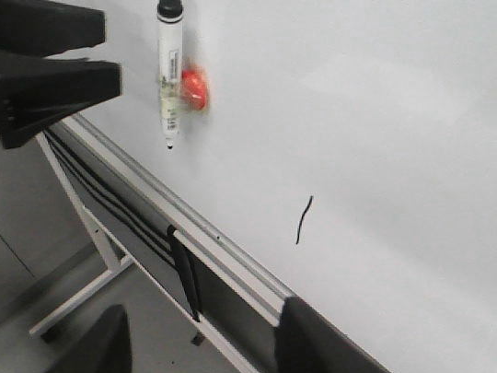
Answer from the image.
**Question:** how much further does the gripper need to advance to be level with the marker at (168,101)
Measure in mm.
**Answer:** 224 mm

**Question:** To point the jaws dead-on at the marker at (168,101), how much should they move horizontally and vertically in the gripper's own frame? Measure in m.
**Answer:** left 0.024 m / up 0.032 m

